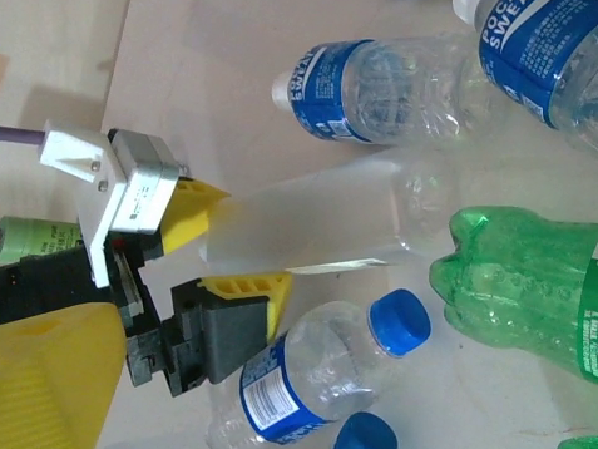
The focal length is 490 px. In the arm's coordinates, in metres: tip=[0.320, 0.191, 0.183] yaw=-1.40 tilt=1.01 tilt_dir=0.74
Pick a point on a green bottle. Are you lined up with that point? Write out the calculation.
Green bottle: at (550, 292)
Where the gripper would land if lowered straight down: (570, 326)
Error right in the image: about -0.005 m
Error up in the image: about 0.012 m
Image right, in the arm's axes = (cos(yaw), sin(yaw)) = (cos(-1.40), sin(-1.40)) = (0.170, -0.985)
Image up, in the arm's axes = (-sin(yaw), cos(yaw)) = (0.985, 0.170)
Move = error right * image right + error up * image up = -0.005 * (0.170, -0.985) + 0.012 * (0.985, 0.170) = (0.011, 0.007) m
Goal = tip + move = (0.320, 0.191) + (0.011, 0.007) = (0.331, 0.198) m
Length of the move = sqrt(0.011^2 + 0.007^2) = 0.013 m
Lined up (within 0.02 m)? 0.013 < 0.02, so yes
